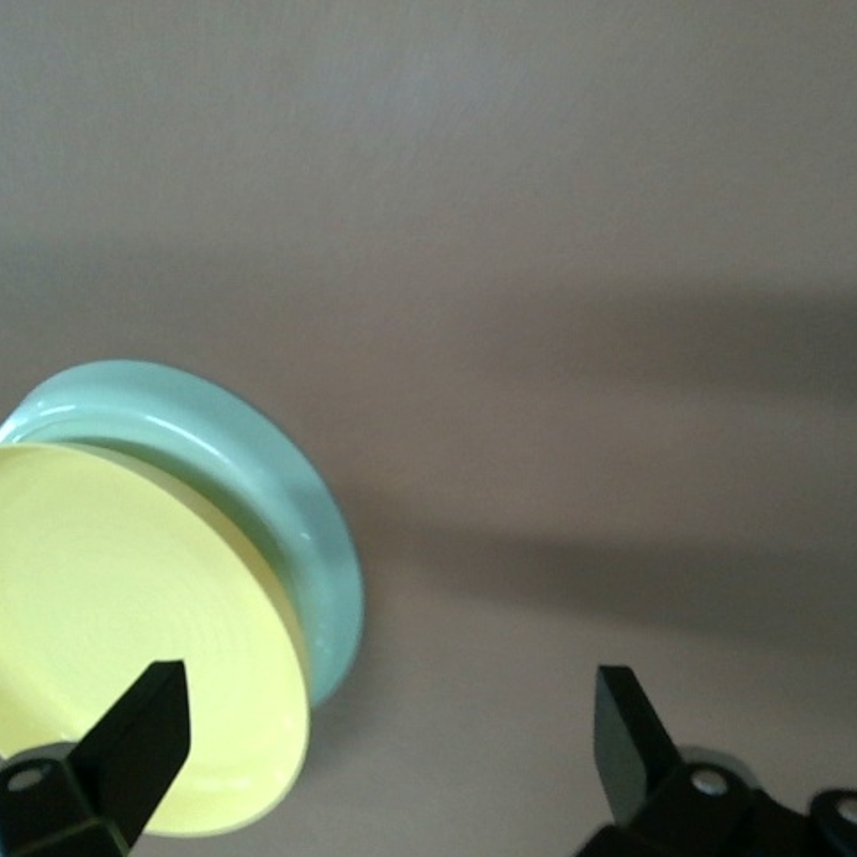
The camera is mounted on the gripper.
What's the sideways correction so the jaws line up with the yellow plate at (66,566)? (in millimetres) Left by 145 mm
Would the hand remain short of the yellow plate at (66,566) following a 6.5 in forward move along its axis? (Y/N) N
